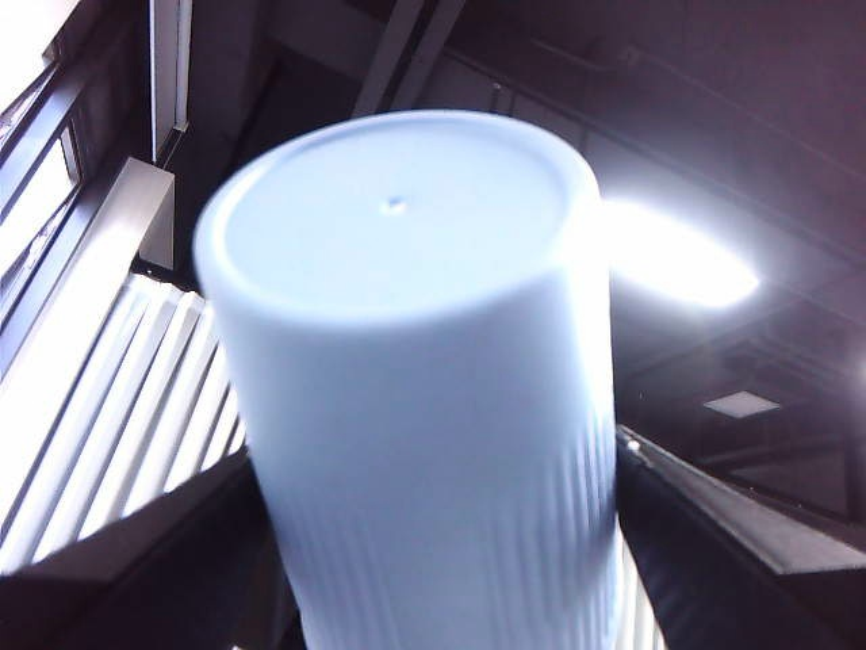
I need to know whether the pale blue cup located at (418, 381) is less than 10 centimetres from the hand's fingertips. yes
